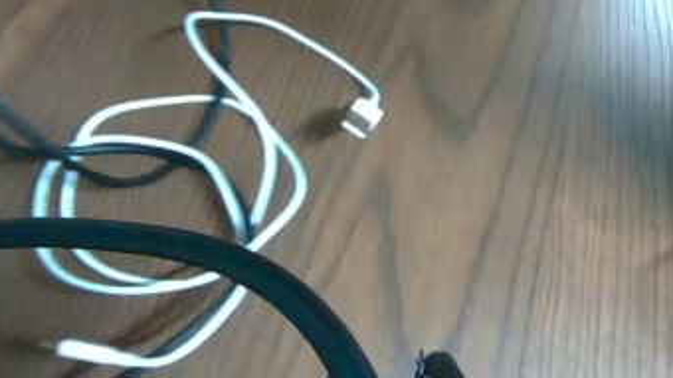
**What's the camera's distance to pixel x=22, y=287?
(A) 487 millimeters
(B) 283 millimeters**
(B)

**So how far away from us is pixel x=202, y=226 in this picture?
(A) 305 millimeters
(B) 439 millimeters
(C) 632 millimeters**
(A)

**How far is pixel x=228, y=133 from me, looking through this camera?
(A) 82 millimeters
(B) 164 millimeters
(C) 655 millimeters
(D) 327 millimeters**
(D)

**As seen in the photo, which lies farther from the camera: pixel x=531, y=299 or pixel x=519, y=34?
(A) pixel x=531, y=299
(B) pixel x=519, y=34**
(B)

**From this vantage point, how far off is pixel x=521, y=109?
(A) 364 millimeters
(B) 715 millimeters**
(A)

